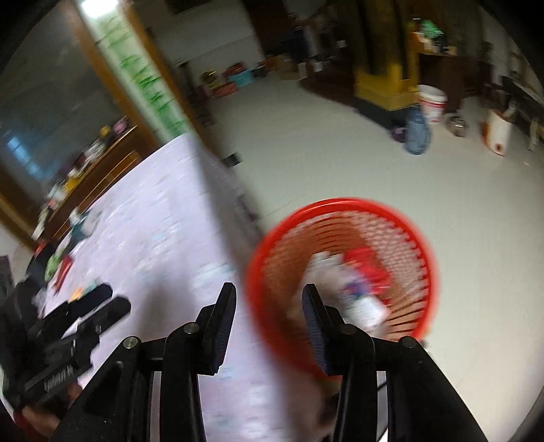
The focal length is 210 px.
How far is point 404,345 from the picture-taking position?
0.06 metres

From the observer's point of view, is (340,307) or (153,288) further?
(153,288)

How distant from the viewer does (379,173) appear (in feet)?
4.06

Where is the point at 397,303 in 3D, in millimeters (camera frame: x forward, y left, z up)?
(211, -158, -85)

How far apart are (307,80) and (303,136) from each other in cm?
155.8

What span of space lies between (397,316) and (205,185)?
428 millimetres

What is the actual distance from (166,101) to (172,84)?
0.594ft

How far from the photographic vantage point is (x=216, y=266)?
286 millimetres

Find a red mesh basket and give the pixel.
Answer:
(418, 326)

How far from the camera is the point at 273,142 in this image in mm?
1784

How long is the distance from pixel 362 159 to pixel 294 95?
166.4 centimetres

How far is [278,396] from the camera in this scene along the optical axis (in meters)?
0.17

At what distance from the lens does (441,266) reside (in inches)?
31.77

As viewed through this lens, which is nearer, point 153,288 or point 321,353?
point 321,353

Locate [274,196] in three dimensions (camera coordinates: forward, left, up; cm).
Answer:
(140.7, -4.5, 25.8)

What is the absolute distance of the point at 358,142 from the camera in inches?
57.59

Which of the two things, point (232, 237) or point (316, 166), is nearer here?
point (232, 237)

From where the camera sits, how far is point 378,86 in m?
1.22

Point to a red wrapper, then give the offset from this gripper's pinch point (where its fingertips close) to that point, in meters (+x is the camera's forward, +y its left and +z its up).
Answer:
[368,268], offset (0.134, -0.138, -0.010)
